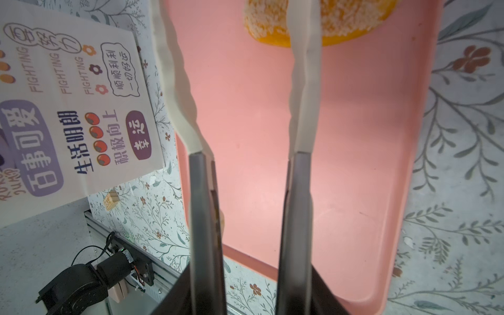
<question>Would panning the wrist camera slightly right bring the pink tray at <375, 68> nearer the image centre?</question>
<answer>yes</answer>
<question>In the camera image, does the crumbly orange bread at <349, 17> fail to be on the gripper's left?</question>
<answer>yes</answer>
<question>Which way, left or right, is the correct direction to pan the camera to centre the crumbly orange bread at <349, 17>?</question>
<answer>right</answer>
